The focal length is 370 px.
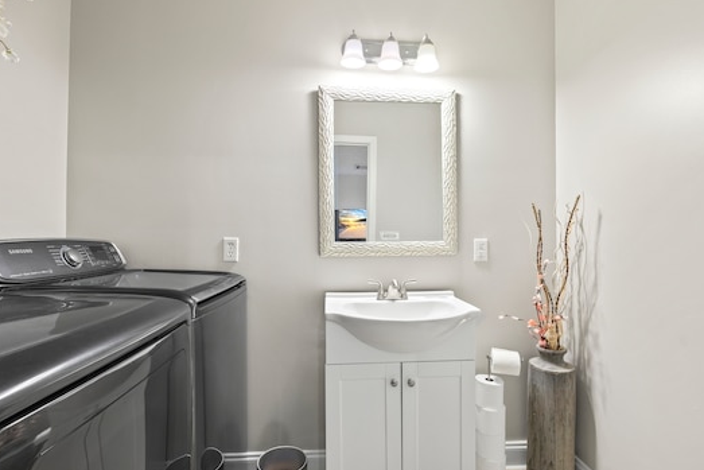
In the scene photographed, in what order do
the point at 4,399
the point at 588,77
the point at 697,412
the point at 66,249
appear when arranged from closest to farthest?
the point at 4,399 → the point at 697,412 → the point at 66,249 → the point at 588,77

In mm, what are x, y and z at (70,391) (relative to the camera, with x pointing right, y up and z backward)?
(-416, -232, -549)

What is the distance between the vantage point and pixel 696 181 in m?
1.19

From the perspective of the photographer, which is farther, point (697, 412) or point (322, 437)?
point (322, 437)

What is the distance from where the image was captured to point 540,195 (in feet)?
6.38

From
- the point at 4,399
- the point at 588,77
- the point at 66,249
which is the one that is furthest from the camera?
the point at 588,77

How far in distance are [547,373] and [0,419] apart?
5.92 ft

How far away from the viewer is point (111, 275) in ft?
4.98

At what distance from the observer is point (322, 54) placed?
74.7 inches

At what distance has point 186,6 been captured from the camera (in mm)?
1868

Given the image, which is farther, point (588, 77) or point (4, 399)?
point (588, 77)

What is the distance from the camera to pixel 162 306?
0.93m

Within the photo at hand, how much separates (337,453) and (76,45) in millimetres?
2183

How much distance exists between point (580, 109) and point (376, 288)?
1.29 metres

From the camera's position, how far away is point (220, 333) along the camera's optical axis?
130cm

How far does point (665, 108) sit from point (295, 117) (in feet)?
4.91

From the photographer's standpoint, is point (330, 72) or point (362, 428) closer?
point (362, 428)

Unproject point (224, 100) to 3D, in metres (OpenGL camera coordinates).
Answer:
(-0.62, 0.65, -1.86)

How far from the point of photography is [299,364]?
1820 mm

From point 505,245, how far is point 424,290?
480 millimetres

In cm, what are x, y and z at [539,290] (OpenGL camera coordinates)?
(92, -27, -181)

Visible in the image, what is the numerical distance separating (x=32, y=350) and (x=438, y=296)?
5.13ft

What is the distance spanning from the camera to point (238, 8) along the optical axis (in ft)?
6.18
